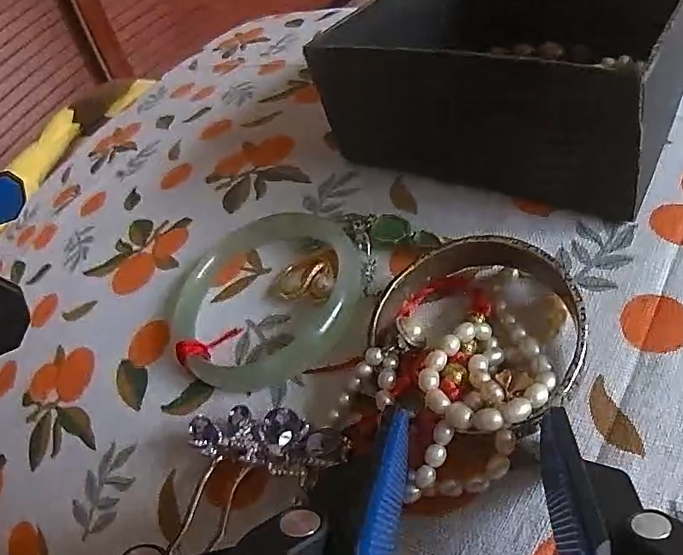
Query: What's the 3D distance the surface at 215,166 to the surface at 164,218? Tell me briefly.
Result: Roughly 39 mm.
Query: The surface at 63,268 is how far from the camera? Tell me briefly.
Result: That's 260 mm.
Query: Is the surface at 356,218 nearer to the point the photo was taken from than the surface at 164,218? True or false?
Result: True
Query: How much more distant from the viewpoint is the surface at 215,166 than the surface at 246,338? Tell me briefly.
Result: Something like 89 mm.
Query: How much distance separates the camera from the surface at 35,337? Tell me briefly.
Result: The surface at 35,337 sits about 230 mm away.
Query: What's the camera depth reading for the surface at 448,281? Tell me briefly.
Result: I'd estimate 157 mm.
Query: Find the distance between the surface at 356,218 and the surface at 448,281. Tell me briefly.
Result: roughly 54 mm
